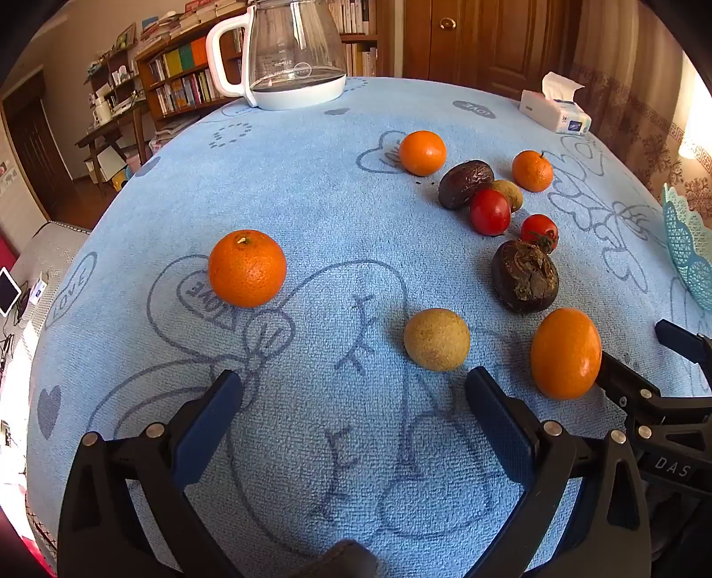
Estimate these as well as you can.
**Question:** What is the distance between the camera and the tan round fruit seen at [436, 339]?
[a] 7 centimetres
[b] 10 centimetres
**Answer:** b

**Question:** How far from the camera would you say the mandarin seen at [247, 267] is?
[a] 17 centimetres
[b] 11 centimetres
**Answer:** b

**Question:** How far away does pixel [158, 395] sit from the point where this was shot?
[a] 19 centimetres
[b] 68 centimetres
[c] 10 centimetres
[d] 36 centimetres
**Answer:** c

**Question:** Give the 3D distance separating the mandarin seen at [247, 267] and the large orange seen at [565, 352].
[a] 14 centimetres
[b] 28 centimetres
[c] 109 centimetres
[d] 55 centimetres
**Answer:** a

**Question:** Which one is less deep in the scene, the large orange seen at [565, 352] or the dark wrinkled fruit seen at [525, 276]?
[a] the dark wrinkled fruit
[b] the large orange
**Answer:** b

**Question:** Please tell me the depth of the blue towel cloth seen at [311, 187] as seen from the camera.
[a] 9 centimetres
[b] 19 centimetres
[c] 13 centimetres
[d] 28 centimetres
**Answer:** b

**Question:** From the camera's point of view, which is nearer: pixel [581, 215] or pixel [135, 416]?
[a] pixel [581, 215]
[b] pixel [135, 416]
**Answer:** b

